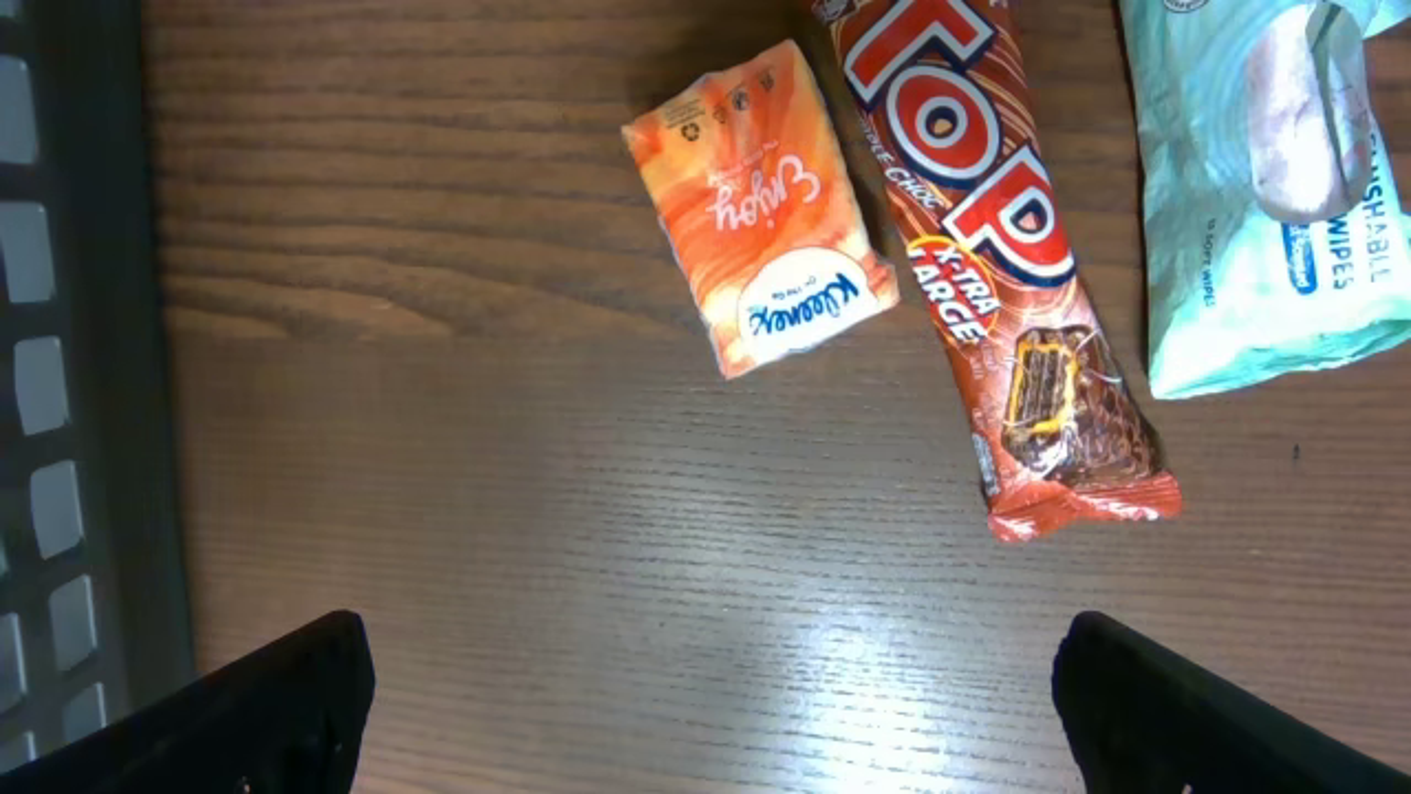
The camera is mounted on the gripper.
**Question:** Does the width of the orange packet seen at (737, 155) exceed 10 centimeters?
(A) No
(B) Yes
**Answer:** (A)

